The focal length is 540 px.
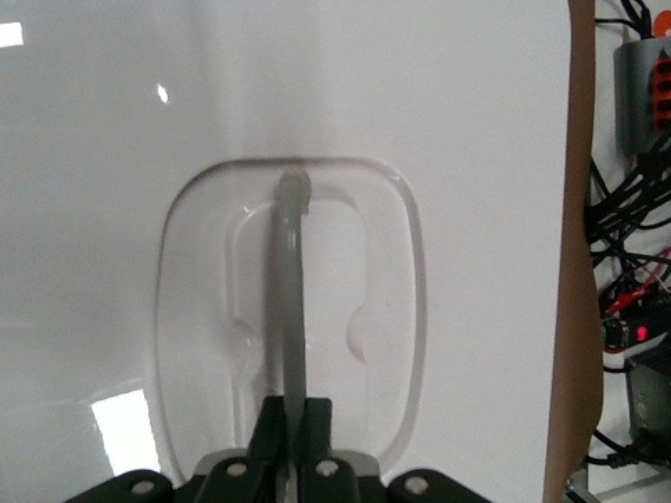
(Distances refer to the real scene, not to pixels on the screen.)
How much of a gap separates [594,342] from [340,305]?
1.191 feet

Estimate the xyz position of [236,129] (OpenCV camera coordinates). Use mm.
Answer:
(-36, -44, 192)

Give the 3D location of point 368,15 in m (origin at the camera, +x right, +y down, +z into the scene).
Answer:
(0.012, -0.088, 0.200)

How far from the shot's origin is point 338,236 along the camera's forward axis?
0.693 ft

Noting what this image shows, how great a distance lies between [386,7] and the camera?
0.202 metres

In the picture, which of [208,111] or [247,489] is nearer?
[247,489]

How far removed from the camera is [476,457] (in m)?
0.245

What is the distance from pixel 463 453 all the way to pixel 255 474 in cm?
15.3

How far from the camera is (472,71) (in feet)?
0.703

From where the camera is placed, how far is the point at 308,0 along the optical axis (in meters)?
0.192

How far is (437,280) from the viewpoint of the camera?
22.7 centimetres

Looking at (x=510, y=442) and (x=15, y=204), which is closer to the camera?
(x=15, y=204)

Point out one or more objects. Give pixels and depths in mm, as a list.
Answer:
- grey handle [291, 286]: 161 mm

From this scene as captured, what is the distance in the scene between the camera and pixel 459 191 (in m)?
0.223

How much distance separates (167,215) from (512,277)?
145mm

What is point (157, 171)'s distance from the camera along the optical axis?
0.187 m

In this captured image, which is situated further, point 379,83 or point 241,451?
point 379,83

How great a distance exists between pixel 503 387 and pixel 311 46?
167 mm
